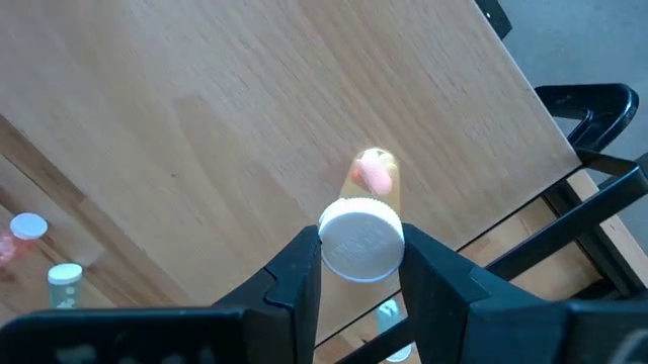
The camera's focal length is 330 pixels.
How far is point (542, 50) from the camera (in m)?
1.032
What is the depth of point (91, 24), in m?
0.142
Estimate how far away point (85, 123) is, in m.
0.154
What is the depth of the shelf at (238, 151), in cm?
15.6
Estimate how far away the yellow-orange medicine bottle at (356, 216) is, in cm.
9.6
